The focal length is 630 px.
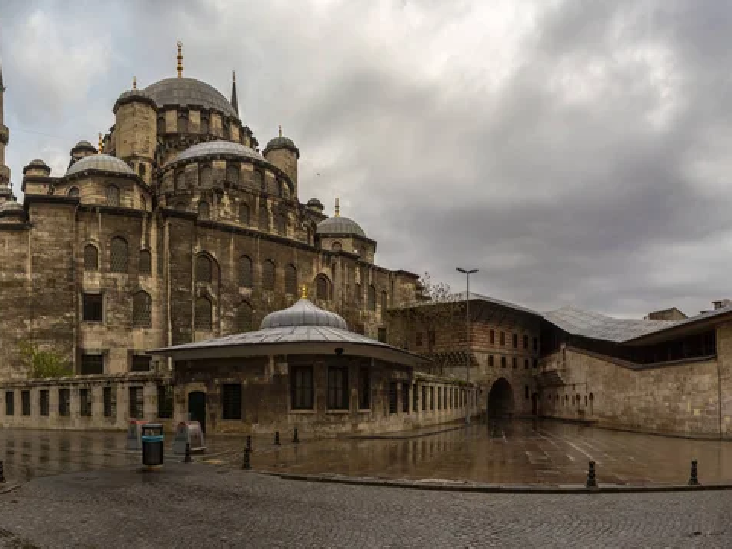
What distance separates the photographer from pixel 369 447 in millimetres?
20989

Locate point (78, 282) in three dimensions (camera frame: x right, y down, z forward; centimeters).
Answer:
(-1729, 51, 3884)

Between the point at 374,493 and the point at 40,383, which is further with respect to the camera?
the point at 40,383

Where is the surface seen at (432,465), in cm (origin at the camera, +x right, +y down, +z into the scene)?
(169, 486, 1589)

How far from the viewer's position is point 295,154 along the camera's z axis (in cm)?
6162

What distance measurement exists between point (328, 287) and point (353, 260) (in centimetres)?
366

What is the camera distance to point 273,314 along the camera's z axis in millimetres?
30674

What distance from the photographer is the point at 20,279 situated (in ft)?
124

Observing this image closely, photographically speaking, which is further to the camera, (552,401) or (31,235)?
(552,401)

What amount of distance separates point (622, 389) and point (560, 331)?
1886cm

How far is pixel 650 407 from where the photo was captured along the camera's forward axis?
2991 cm

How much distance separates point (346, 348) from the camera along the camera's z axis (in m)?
25.0

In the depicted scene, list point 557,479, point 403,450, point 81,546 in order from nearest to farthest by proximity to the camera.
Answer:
point 81,546 → point 557,479 → point 403,450

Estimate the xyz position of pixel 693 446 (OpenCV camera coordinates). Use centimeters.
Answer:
(1162, 610, 2179)

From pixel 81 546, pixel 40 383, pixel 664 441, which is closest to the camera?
pixel 81 546

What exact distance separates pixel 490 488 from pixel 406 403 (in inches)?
741

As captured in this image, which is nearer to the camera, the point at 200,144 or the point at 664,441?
the point at 664,441

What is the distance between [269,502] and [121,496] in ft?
9.47

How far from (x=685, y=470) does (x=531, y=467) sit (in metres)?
3.63

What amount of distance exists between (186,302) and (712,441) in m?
31.5

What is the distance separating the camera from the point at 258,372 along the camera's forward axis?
25835 millimetres

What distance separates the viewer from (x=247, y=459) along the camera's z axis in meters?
15.5

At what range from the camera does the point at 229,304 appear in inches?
1735
